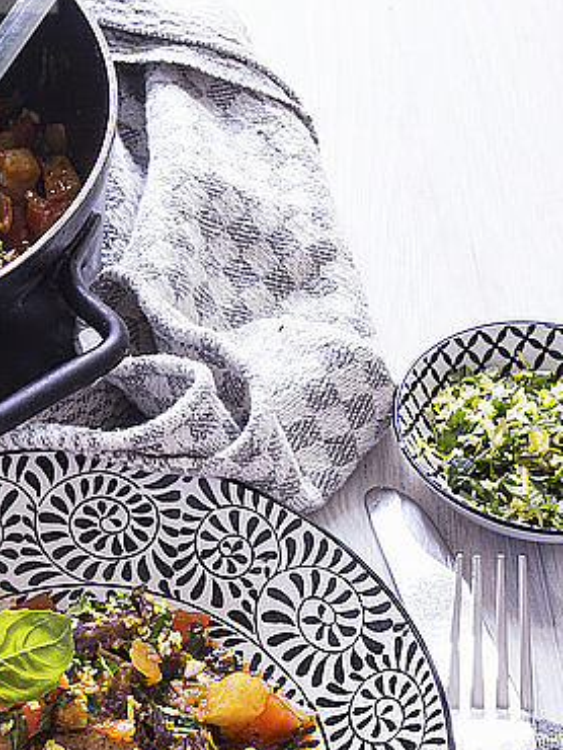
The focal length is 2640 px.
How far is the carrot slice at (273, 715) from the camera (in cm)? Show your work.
Edge pixels: (288, 701), (260, 744)
Actual span ≈ 2.2 cm
Apparent span = √((288 − 260)² + (744 − 701)²) = 51 px
Depth = focal length × actual span / apparent span = 2640 × 2.2 / 51 = 113.9 cm
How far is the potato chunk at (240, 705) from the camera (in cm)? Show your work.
Edge pixels: (204, 696), (269, 696)
Actual span ≈ 2.8 cm
Apparent span = 269 − 204 = 65 px
Depth = focal length × actual span / apparent span = 2640 × 2.8 / 65 = 113.7 cm
